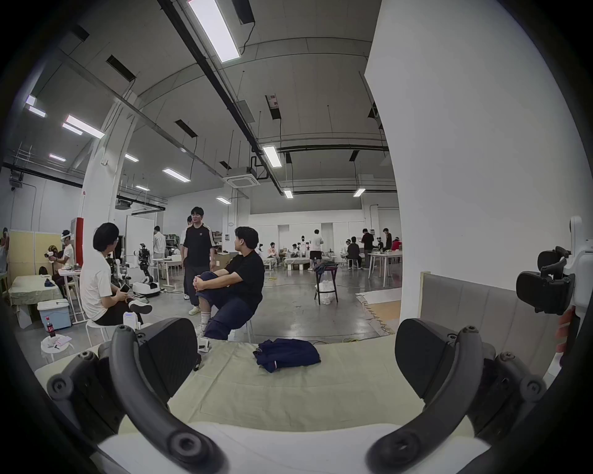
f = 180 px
Report the depth value at the spot at pixel (156,165). A rough figure will do.
21ft

Please tell me the depth of the spot at pixel (415,185) as seen from the camera. A rough figure will do.
3ft

In three-dimensional space, how far apart are the spot at pixel (269,304) and the spot at pixel (415,185)? A rough figure will do.
10ft

